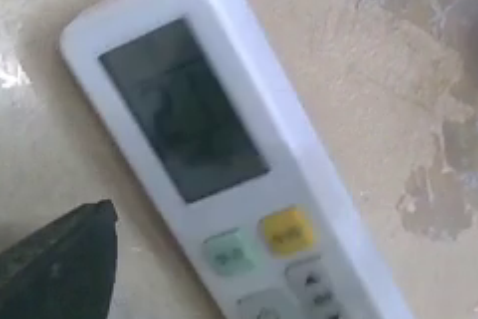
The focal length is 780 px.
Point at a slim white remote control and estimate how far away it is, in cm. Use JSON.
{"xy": [176, 66], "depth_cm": 15.5}
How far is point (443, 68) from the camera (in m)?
0.263
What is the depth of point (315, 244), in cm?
16.7
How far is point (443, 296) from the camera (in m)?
0.251
